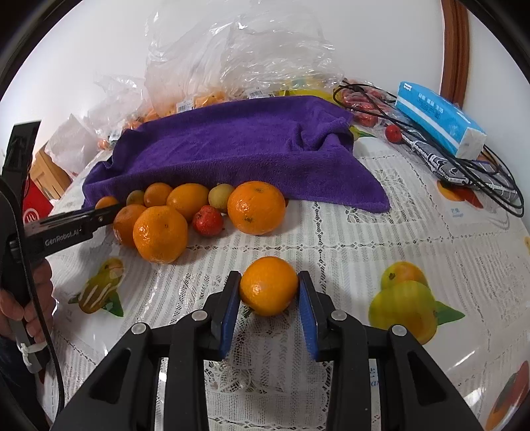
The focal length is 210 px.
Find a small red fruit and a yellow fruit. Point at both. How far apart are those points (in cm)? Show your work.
Small red fruit: at (207, 222), depth: about 14.7 cm
Yellow fruit: at (269, 283), depth: about 9.8 cm
Offset across the image: about 5.5 cm
Depth offset = 14.7 - 9.8 = 4.9 cm
Total distance = sqrt(offset across the image^2 + depth offset^2) = sqrt(5.5^2 + 4.9^2) = 7.4 cm
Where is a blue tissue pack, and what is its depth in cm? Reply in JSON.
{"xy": [424, 105], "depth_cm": 20.3}
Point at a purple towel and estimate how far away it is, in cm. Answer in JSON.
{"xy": [295, 144], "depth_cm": 21.8}
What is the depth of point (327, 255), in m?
0.137
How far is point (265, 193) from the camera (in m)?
0.141
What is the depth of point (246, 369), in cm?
9.0
